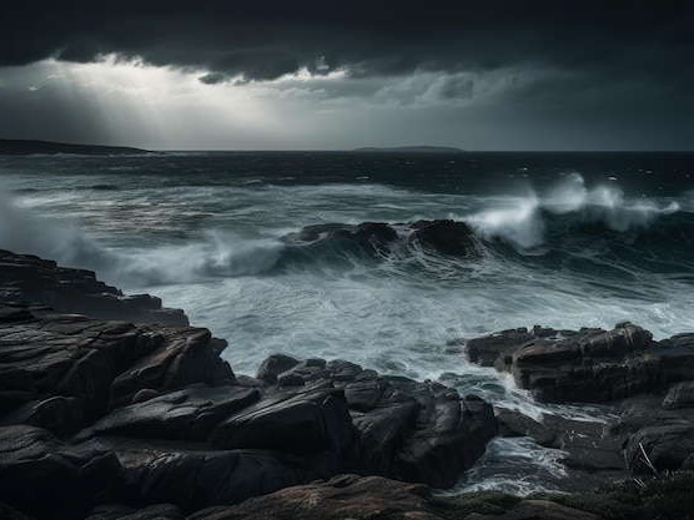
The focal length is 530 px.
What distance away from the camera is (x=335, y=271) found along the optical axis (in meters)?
36.6

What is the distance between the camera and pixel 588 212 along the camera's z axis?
2179 inches

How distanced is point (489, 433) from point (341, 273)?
21.8 meters

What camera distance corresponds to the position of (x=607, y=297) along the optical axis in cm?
3067

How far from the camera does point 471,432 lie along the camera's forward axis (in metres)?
14.4

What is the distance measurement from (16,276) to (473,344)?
18.9 metres

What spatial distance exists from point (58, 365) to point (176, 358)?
9.49ft

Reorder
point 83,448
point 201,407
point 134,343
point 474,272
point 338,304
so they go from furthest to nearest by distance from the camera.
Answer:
point 474,272 > point 338,304 > point 134,343 > point 201,407 > point 83,448

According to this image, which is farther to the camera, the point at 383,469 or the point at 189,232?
the point at 189,232

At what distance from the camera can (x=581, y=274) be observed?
37039 millimetres

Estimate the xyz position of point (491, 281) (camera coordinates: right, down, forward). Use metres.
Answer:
(9.59, 1.41, 34.81)

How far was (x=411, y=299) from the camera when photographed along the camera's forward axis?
30.1m

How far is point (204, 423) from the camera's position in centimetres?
1180

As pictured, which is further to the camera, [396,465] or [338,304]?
[338,304]

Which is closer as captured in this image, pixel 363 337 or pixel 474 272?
pixel 363 337

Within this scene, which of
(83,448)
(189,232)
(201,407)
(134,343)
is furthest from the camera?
(189,232)

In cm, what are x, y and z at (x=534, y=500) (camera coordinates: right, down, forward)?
(339, 435, 943)

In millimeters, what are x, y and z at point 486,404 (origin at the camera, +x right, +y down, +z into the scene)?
(4176, 4343, 15697)

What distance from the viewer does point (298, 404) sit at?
12.0m

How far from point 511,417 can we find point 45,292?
18.5 metres

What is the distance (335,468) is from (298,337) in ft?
38.8

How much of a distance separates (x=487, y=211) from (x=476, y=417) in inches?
1776

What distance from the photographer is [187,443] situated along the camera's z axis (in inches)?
453
